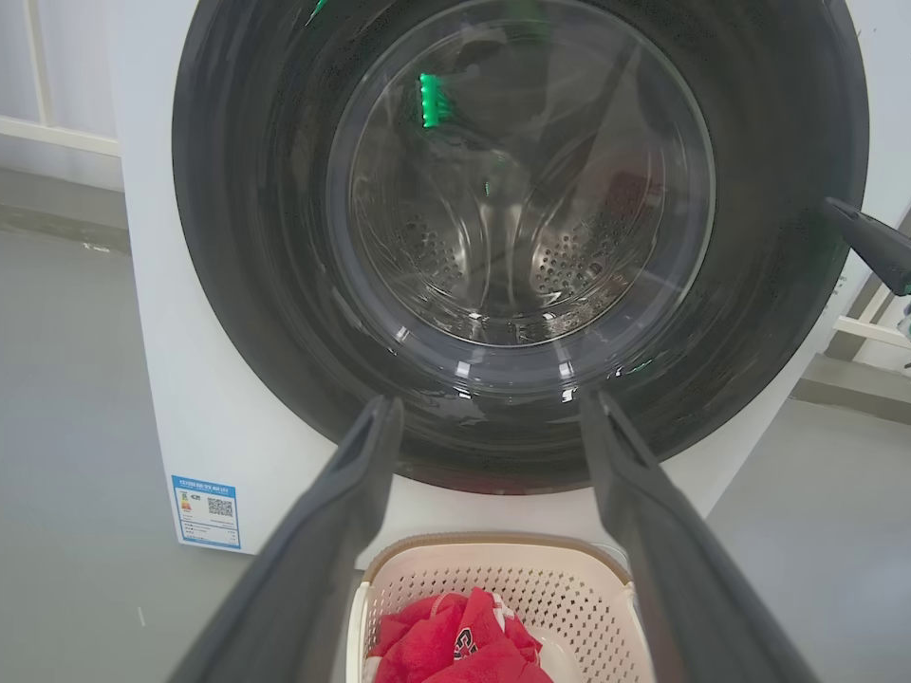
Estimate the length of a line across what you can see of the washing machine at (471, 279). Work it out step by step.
Real size ≈ 58.8 cm
Endpoints: (136, 279), (861, 279)
Size in the image = 861 − 136 = 725 px
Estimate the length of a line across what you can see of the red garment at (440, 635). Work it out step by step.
Real size ≈ 14.9 cm
Endpoints: (379, 635), (529, 635)
Size in the image = 529 − 379 = 150 px
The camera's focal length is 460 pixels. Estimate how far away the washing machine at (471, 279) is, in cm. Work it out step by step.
Distance = focal length × real size / size in the image = 460 × 58.8 / 725 = 37.3 cm
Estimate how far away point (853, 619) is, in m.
0.665
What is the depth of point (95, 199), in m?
1.054
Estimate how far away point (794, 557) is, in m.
0.756
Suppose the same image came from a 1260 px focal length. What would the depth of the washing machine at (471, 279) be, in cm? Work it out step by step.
Distance = focal length × real size / size in the image = 1260 × 58.8 / 725 = 102.2 cm
